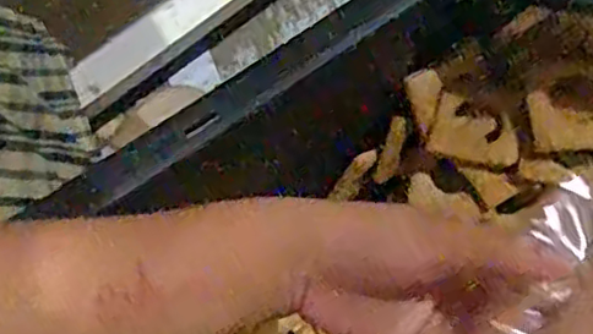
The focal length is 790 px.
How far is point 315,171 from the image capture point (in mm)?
544

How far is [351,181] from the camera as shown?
54.5 centimetres

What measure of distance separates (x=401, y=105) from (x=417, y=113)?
0.038 ft

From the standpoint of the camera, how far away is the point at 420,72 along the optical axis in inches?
20.09

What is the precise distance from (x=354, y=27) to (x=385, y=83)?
0.145 feet

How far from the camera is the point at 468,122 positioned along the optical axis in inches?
20.30

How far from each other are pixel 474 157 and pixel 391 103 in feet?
0.213

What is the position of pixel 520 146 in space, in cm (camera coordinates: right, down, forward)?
(14.2, -1.3, 50.7)

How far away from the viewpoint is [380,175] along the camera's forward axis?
0.540 metres

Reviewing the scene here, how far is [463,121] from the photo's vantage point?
0.517 m

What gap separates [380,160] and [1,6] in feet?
0.883

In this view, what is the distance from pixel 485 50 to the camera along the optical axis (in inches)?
19.46

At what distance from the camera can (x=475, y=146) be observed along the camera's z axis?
0.518 meters

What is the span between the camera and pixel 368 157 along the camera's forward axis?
54.0cm

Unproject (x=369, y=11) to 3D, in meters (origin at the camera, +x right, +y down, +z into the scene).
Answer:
(0.045, -0.096, 0.491)

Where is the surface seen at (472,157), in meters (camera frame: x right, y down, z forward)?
(0.115, -0.006, 0.521)
